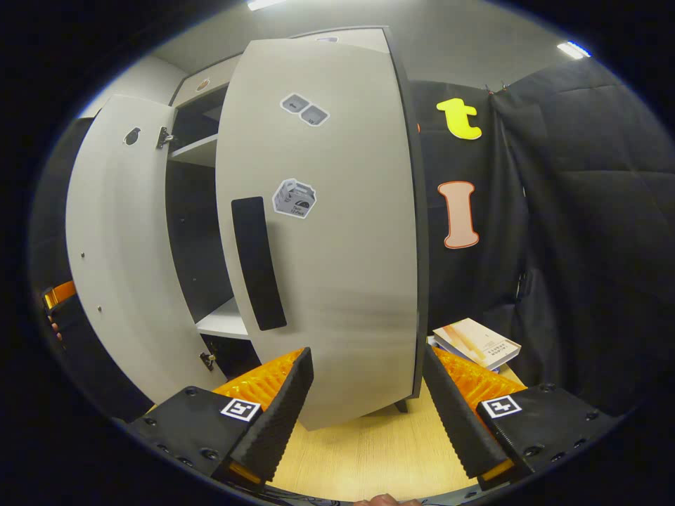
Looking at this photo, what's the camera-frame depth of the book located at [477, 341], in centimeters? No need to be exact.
Around 53 cm.
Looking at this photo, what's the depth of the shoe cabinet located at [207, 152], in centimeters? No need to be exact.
Around 41 cm.
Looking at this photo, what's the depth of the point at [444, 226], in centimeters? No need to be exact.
Around 77 cm.
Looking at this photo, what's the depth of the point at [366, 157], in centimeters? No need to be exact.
Around 26 cm.
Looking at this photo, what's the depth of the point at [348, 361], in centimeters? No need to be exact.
Around 32 cm.
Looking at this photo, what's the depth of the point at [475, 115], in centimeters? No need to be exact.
Around 70 cm.
